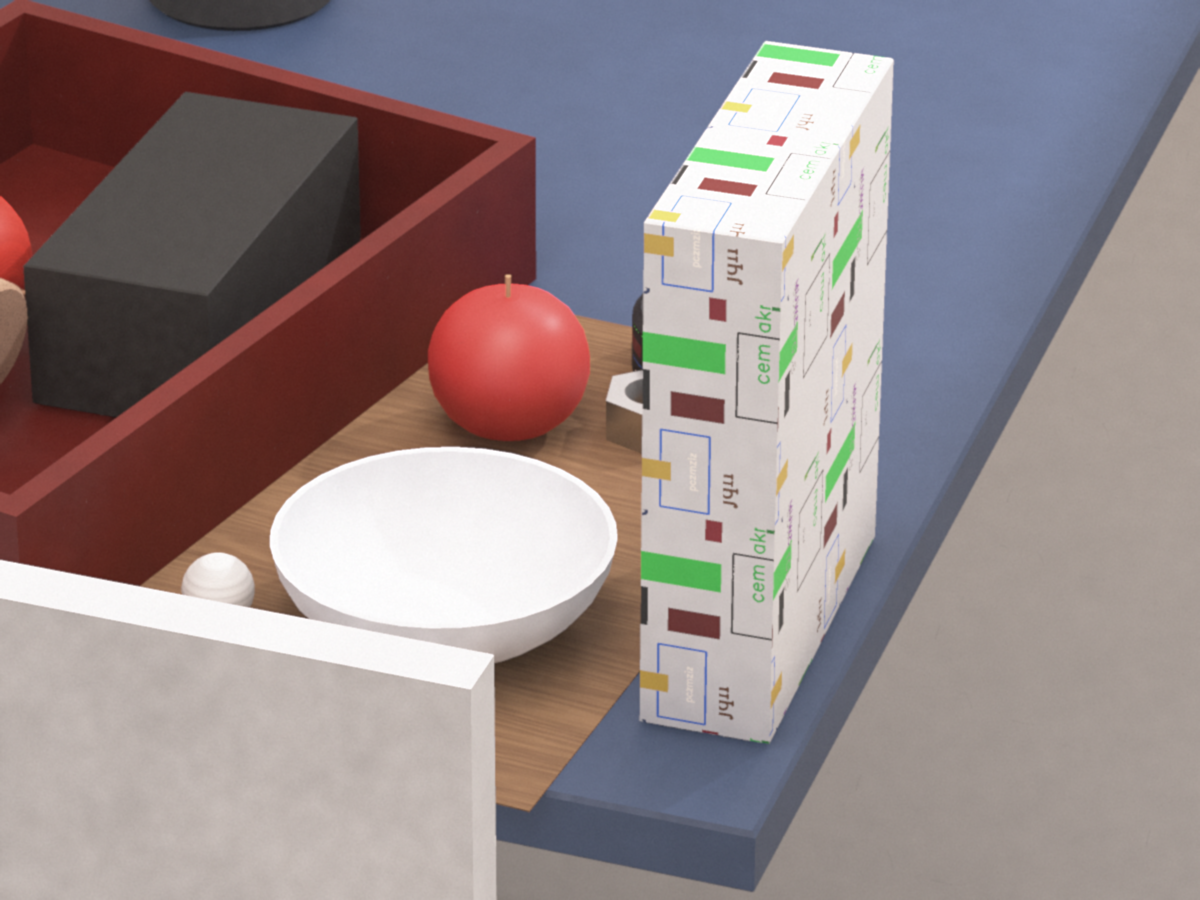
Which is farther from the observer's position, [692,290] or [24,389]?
[24,389]

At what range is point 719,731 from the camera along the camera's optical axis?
6.057 ft

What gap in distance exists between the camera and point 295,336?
6.569ft

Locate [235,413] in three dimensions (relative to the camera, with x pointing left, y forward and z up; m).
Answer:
(0.157, 1.975, 0.016)

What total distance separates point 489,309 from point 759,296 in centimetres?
30.0

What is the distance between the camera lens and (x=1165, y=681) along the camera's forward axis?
3247 millimetres

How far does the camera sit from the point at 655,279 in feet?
5.749

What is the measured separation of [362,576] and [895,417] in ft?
0.910

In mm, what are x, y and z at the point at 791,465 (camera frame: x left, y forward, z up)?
(-75, 1802, -6)

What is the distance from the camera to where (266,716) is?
1.405 metres

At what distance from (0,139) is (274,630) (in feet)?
3.011

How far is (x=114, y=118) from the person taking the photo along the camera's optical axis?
226.2 centimetres

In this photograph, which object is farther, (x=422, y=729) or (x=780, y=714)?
(x=780, y=714)

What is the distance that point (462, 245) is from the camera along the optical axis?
211.1 centimetres

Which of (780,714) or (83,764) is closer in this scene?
(83,764)

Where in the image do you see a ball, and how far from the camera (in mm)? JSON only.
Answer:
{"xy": [219, 580], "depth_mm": 1899}

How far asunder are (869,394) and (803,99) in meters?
0.151

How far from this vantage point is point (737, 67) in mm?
2386
